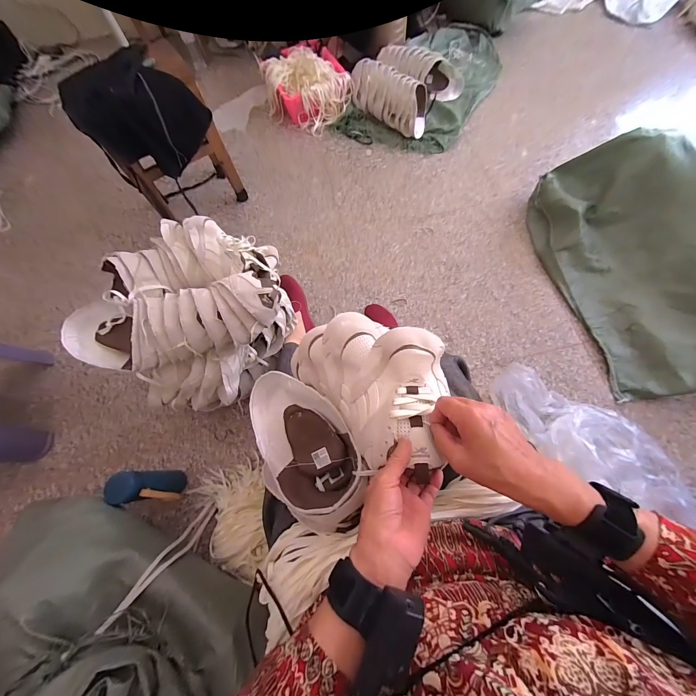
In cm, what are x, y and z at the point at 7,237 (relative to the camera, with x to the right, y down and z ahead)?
(-127.3, -41.3, 111.0)

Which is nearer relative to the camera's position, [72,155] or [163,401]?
[163,401]

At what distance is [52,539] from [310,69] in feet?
5.595

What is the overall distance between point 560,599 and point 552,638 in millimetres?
64

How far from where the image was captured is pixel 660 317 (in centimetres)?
87.2

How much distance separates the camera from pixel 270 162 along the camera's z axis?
4.074ft

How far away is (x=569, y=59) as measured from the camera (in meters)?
1.463

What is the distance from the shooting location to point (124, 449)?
0.853m

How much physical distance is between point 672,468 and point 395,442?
90.2 cm

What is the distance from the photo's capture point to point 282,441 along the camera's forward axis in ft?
1.523

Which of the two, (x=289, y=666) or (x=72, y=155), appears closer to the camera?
(x=289, y=666)

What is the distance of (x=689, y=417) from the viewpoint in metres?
0.827

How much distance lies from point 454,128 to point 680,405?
4.063ft

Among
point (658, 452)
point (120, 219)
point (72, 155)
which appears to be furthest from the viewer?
point (72, 155)

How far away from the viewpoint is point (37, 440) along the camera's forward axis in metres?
0.840

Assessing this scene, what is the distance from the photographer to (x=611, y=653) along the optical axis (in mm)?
202

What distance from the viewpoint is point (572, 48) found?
1.480 meters

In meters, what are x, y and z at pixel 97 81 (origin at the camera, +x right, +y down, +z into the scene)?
(-0.641, -0.682, 0.760)

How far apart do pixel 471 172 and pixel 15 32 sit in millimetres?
2281

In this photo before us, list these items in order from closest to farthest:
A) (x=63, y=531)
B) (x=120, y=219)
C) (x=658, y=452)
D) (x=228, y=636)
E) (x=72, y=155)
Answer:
(x=228, y=636) → (x=63, y=531) → (x=658, y=452) → (x=120, y=219) → (x=72, y=155)

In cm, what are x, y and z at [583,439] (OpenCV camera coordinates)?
(59.1, 23.1, 74.7)

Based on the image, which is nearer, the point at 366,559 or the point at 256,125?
the point at 366,559

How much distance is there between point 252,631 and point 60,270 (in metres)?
1.308
